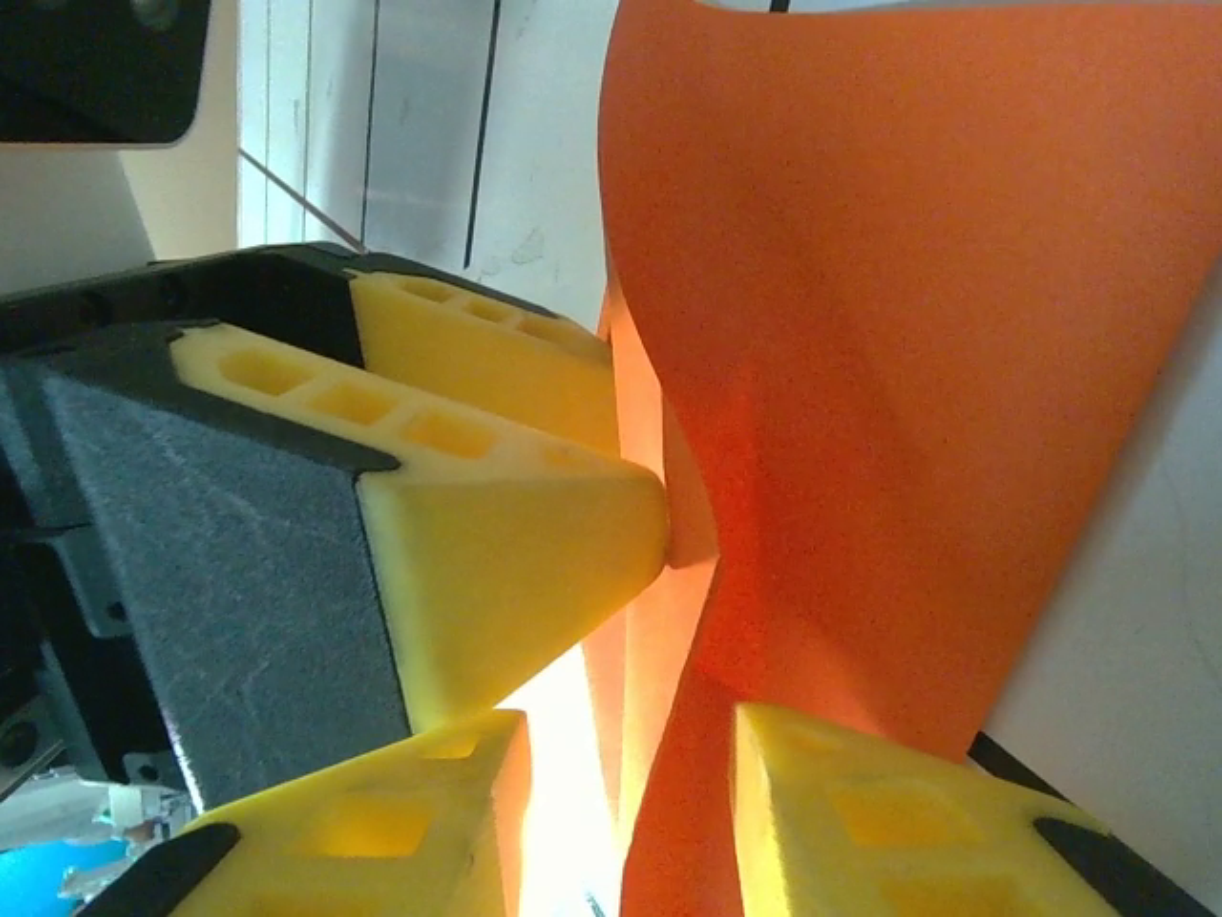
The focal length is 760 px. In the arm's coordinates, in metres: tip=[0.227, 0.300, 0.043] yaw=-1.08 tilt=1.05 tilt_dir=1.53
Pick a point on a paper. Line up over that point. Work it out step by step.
Paper: pixel (917, 344)
Going straight down, the gripper lands at: (797, 699)
Offset right in the image ≈ 0.020 m
Offset up in the image ≈ 0.048 m
Image right, in the arm's axes = (cos(yaw), sin(yaw)) = (cos(-1.08), sin(-1.08)) = (0.471, -0.882)
Image up, in the arm's axes = (-sin(yaw), cos(yaw)) = (0.882, 0.471)
Move = offset right × image right + offset up × image up = 0.020 × (0.471, -0.882) + 0.048 × (0.882, 0.471) = (0.052, 0.005) m
Goal = tip + move = (0.227, 0.300) + (0.052, 0.005) = (0.279, 0.305) m
Distance to move = √(0.052² + 0.005²) = 0.052 m
Already lined up (within 0.02 m)? 0.052 ≥ 0.02, so no
